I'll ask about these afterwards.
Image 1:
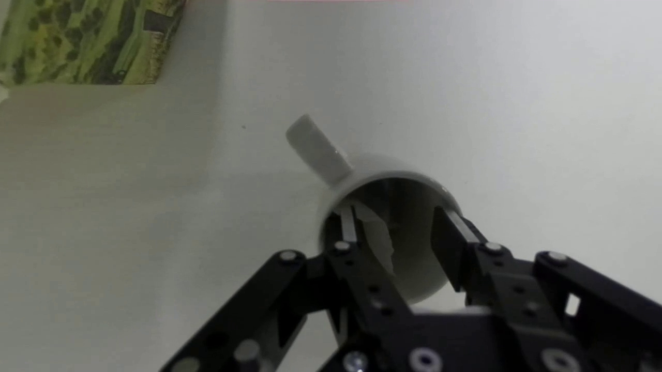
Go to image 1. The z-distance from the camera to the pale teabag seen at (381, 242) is 19.2 centimetres.
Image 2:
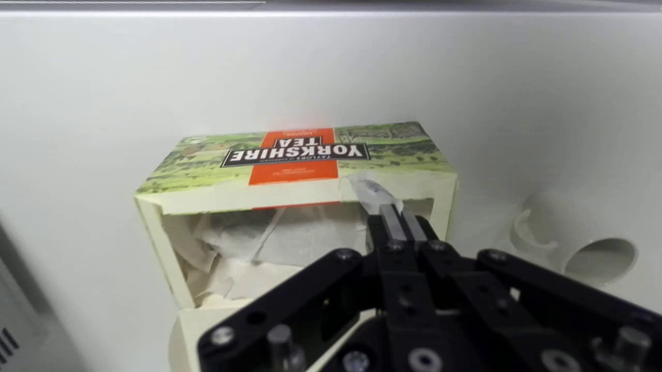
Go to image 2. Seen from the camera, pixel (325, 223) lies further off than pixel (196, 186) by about 6.6 centimetres.
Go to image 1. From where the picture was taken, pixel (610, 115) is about 27.0 centimetres away.
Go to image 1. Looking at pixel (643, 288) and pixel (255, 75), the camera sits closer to pixel (255, 75).
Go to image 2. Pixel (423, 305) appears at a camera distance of 9.4 centimetres.
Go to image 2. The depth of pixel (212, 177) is 29.3 centimetres.
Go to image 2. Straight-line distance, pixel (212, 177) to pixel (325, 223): 11.1 centimetres.
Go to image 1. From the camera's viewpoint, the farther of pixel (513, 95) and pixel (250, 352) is pixel (513, 95).
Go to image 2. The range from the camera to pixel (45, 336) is 50.0 centimetres.
